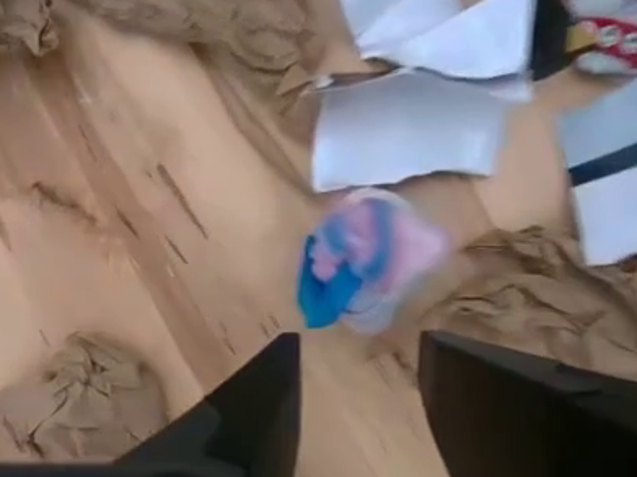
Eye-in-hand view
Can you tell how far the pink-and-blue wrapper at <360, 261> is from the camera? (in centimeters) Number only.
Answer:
17.4
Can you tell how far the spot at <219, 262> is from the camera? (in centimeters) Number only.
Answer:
21.2
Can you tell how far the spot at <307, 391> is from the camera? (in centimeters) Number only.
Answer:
20.8
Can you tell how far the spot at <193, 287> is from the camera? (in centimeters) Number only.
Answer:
21.1
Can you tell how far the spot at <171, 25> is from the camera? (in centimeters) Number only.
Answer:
21.0
